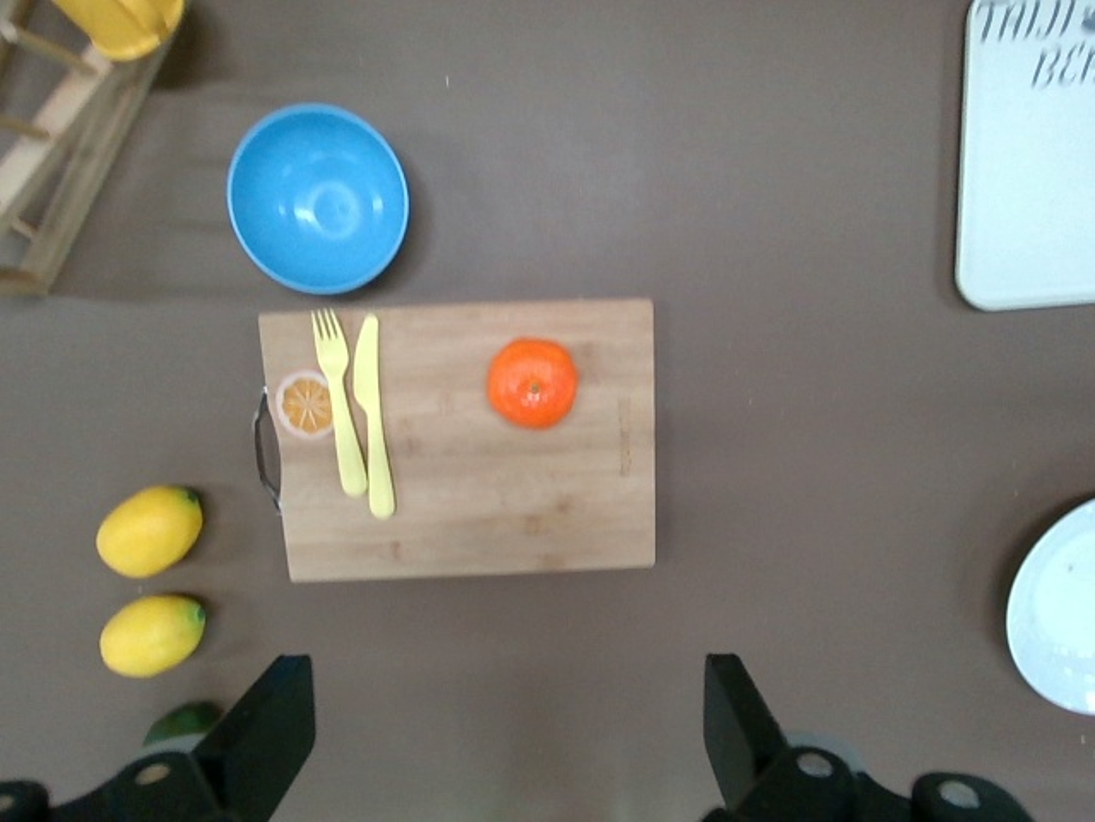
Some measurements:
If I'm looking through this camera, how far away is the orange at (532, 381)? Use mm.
Depth: 504 millimeters.

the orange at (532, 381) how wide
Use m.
Close to 0.070 meters.

